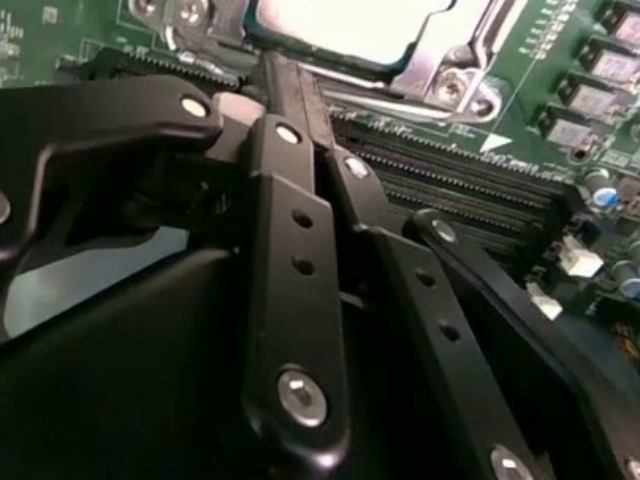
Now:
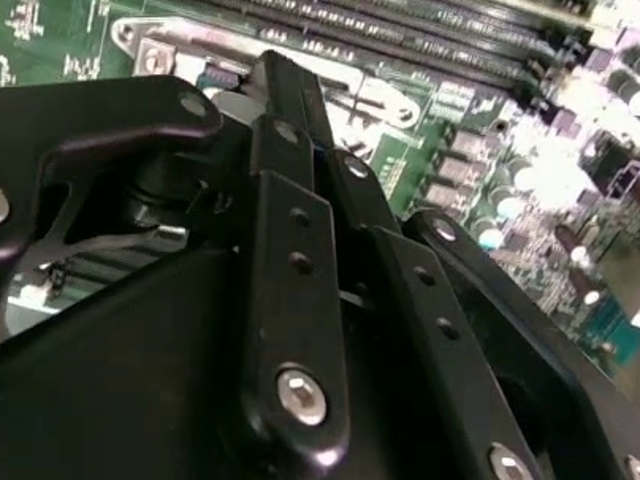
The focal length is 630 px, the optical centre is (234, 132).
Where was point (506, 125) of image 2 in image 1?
out of view
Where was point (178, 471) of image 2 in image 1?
on the gripper
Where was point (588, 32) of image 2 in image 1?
out of view
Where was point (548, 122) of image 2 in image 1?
out of view
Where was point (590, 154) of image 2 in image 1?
out of view
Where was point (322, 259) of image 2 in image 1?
on the gripper
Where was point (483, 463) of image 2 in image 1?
on the gripper
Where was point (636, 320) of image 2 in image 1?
out of view
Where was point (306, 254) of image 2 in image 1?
on the gripper
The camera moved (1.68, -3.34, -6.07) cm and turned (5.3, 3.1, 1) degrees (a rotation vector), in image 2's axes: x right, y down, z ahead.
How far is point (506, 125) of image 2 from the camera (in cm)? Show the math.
Same point in image 1: out of view, so can't triangulate
Depth ≈ 20.8 cm
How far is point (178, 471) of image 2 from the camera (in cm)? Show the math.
Same point in image 1: it moves with the camera, so can't triangulate
Depth ≈ 6.0 cm
